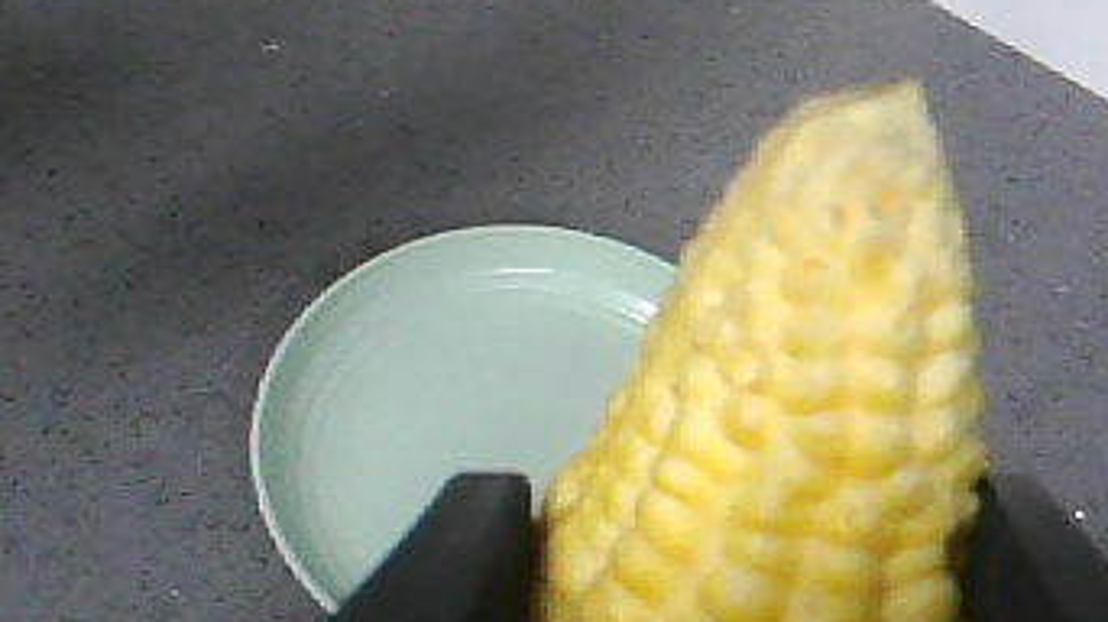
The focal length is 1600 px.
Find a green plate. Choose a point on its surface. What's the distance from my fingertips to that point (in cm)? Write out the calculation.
Where the fingertips would meet: at (756, 587), depth ≈ 12.0 cm
Green plate: at (474, 348), depth ≈ 61.3 cm
Ahead = object depth − fingertip depth = 61.3 − 12.0 = 49.3 cm
Right of the fingertips ≈ -10.8 cm
Down from the fingertips ≈ 3.1 cm
Straight-line distance = √(ahead² + right² + down²) = √(49.3² + (-10.8)² + 3.1²) = 50.6 cm
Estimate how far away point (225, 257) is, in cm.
62.6
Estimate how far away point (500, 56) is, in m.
0.74
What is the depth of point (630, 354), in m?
0.63
